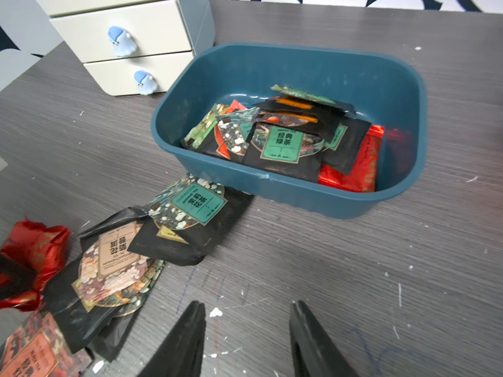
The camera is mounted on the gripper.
Question: Tell me how the hand must move, in its own frame, to be at the storage box seen at (335, 68). In inches, please.
Answer: Right 3.5 inches, up 3.8 inches, forward 8.0 inches

Question: Say how far the tool tip is from the loose tea bags seen at (117, 254). In inches, please.
Answer: 6.6 inches

